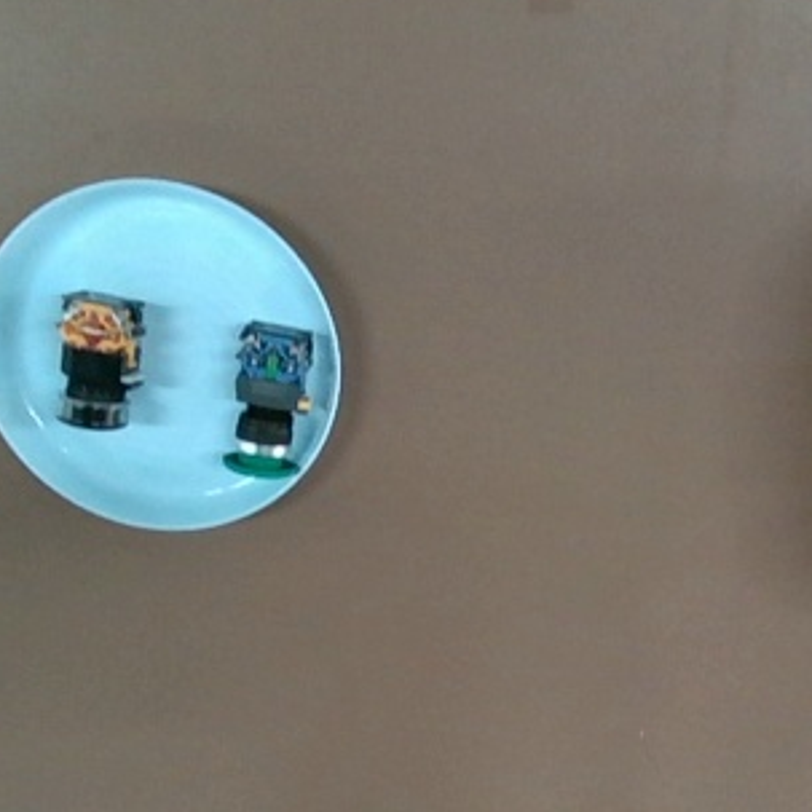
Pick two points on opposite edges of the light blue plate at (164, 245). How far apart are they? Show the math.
Actual size ≈ 18.4 cm
Edges: (156, 180), (156, 529)
Size in the image = 529 − 180 = 349 px
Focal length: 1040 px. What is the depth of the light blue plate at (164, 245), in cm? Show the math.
Distance = focal length × actual size / size in the image = 1040 × 18.4 / 349 = 54.8 cm
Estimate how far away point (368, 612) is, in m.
0.608
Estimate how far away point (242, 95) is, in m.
0.514
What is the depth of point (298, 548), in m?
0.592
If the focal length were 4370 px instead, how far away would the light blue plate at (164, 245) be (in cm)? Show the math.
Distance = focal length × actual size / size in the image = 4370 × 18.4 / 349 = 230.4 cm
